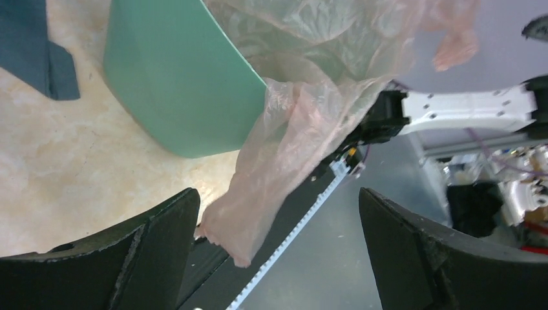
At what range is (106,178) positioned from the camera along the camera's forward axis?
0.328m

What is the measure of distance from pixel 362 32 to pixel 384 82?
4.1cm

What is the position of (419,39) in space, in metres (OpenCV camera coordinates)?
(0.339, -0.279, 0.669)

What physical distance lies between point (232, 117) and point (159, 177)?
0.204 metres

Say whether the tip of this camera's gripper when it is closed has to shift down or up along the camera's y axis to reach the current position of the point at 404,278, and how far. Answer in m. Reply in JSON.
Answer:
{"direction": "down", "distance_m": 0.021}

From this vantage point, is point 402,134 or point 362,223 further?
point 402,134

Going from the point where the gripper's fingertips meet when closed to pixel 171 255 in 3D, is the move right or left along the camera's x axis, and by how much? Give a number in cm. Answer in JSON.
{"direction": "left", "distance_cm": 4.1}

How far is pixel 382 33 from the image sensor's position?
204 millimetres

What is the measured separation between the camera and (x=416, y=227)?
8.8 centimetres

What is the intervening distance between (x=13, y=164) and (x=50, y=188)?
0.128 feet

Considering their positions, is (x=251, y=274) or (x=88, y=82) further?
(x=251, y=274)

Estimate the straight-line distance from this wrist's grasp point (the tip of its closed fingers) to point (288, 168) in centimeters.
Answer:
2.6

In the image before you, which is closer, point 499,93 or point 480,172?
point 499,93

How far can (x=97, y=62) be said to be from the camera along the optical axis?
1.113 feet

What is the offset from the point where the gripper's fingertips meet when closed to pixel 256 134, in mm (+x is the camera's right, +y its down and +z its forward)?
(-14, -33, 27)

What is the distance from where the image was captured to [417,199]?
75.9 centimetres

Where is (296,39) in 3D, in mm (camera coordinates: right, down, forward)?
(14, -90, 215)

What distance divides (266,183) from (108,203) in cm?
24.8

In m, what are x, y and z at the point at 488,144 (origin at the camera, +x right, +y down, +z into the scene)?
(0.530, -0.027, 0.696)

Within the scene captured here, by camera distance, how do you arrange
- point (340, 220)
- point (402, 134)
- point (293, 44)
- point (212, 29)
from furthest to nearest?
point (340, 220) → point (402, 134) → point (293, 44) → point (212, 29)

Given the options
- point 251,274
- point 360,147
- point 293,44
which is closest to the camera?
point 293,44

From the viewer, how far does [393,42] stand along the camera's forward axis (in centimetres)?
20.3

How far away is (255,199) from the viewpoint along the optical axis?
178 millimetres

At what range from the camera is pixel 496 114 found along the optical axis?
434mm

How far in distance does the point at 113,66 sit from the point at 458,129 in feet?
2.616

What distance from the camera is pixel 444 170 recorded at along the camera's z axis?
0.877 metres

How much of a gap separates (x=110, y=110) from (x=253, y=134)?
0.254m
